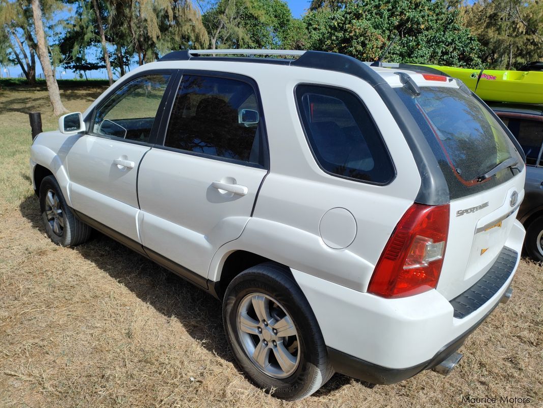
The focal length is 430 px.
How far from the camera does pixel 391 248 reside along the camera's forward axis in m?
1.85

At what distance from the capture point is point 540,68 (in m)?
5.65

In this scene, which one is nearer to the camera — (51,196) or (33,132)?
(51,196)

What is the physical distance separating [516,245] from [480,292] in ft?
2.73

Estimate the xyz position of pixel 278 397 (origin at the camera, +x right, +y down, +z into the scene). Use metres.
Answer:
(0.04, 1.13, 2.48)

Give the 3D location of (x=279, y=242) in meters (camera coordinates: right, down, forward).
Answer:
(0.04, 0.20, 2.18)

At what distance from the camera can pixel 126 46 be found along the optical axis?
95.3 feet

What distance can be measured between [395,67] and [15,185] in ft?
20.5

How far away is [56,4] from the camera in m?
20.9

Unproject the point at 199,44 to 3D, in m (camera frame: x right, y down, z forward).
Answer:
(-4.42, -9.82, 26.25)

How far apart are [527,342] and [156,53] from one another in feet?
87.2

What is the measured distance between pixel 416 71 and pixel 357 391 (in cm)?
196

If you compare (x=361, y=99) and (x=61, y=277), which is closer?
(x=361, y=99)

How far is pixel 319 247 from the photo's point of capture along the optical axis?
202cm

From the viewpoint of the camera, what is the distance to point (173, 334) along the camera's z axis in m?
3.10

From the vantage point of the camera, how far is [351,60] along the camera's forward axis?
7.08 ft

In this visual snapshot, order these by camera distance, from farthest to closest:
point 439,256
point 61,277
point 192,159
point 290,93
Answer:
point 61,277 → point 192,159 → point 290,93 → point 439,256

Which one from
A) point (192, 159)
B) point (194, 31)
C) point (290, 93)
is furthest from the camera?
point (194, 31)

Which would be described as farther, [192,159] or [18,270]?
[18,270]

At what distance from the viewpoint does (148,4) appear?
21.3m

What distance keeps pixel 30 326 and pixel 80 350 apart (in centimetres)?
56

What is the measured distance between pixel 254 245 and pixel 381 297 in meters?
0.74

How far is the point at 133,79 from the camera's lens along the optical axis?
343 centimetres
